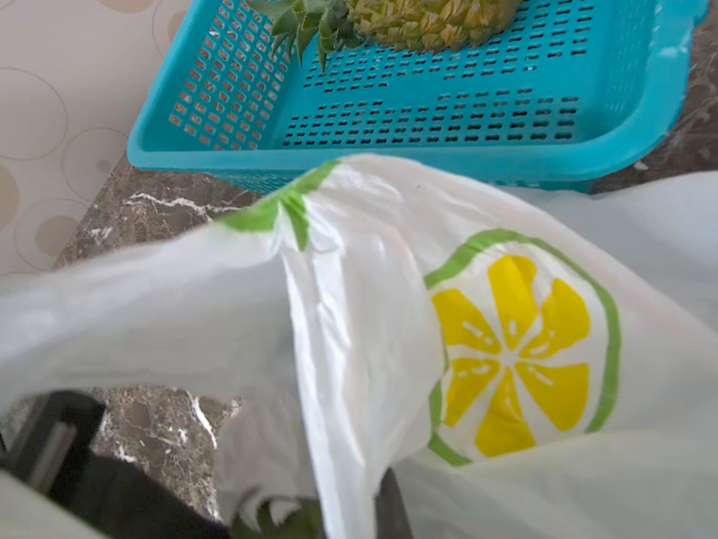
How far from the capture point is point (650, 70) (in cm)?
14.8

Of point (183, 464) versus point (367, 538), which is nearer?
point (367, 538)

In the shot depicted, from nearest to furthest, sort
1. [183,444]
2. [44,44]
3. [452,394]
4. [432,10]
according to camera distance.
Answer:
[452,394] < [432,10] < [183,444] < [44,44]

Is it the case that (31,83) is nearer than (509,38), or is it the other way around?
(509,38)

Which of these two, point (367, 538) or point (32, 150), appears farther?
point (32, 150)

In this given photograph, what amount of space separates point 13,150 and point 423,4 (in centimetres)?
54.6

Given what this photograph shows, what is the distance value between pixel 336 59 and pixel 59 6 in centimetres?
38.0

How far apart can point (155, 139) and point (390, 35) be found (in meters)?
0.200

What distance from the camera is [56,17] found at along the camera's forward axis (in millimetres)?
510

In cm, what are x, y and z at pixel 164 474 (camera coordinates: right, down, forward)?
(-15.4, 15.1, 33.7)

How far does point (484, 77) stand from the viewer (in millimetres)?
311

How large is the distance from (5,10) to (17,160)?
0.533 feet

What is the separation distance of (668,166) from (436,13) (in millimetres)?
171

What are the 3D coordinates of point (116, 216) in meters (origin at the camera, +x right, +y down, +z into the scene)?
(-0.297, -0.061, 0.510)

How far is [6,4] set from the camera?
475 mm

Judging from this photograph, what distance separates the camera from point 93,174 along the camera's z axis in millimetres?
603

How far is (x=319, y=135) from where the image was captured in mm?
378

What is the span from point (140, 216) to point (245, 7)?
0.247m

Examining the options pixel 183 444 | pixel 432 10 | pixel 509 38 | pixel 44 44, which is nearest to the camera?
pixel 432 10

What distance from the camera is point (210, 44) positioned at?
1.189 feet

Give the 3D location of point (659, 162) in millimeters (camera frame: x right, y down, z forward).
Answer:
(174, -58, 235)

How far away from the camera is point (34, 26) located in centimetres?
49.9

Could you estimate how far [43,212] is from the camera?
575mm
